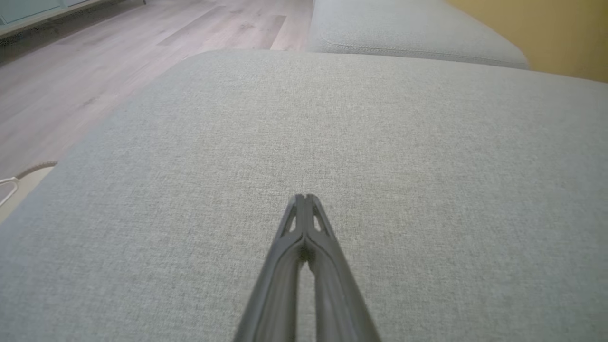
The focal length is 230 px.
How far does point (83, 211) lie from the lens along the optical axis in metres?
0.165

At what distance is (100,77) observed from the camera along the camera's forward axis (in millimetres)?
1109

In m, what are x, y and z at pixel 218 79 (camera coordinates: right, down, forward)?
(-0.111, -0.133, 0.298)

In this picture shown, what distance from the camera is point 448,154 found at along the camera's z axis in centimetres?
19.8

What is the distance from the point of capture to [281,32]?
170.6 centimetres

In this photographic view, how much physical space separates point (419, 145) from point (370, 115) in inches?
2.25

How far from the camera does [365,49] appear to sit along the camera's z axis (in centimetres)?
53.2

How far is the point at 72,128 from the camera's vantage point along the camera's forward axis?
0.833m

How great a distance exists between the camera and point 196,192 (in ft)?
0.569

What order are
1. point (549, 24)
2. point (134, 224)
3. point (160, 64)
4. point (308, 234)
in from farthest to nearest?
point (160, 64) > point (549, 24) > point (134, 224) > point (308, 234)

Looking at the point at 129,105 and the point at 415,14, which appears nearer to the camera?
the point at 129,105

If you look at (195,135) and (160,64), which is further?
(160,64)

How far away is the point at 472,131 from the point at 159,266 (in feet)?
0.921

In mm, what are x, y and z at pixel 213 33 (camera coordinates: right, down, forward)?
(-645, -1056, 1622)

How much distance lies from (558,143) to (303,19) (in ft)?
7.518

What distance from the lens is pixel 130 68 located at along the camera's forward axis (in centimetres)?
118.9

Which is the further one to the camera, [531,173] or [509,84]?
[509,84]

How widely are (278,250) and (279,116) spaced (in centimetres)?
18.4

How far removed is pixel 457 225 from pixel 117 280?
0.221m

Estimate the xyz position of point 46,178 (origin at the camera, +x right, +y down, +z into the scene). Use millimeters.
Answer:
(-232, -3, 198)

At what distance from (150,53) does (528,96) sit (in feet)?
5.630

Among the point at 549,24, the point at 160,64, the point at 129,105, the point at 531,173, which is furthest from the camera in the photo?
the point at 160,64

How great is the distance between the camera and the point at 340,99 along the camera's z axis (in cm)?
25.5
